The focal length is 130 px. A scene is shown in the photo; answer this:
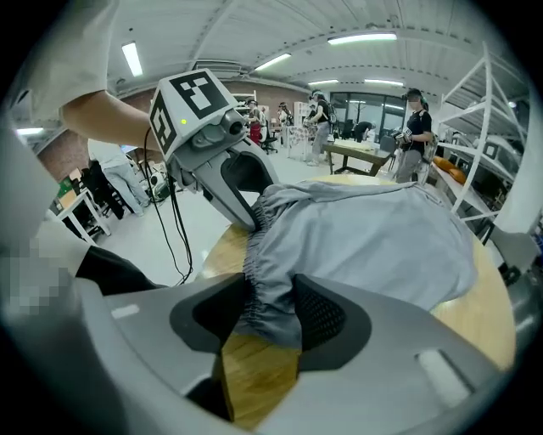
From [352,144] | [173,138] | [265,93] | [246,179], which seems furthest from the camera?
[265,93]

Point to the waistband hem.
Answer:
[254, 300]

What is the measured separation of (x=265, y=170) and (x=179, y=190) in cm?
253.1

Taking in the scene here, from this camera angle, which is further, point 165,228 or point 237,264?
point 165,228

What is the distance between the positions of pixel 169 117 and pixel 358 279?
239 millimetres

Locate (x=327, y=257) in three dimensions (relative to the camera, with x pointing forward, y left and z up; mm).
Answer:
(133, -63, -50)

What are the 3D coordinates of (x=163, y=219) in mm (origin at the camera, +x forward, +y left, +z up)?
(1419, 1446, -93)

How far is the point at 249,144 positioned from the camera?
0.170 meters

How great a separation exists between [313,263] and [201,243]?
4.039 ft

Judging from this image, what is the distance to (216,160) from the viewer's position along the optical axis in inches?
5.34

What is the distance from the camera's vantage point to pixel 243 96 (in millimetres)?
3166

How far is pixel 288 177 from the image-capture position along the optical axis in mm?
2128

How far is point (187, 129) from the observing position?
3.55 inches

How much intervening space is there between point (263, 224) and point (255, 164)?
86mm

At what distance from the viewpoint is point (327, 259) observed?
131 mm

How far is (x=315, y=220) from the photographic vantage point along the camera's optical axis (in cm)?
16.5

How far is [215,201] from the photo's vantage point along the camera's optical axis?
0.469ft

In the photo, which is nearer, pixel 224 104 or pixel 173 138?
pixel 173 138
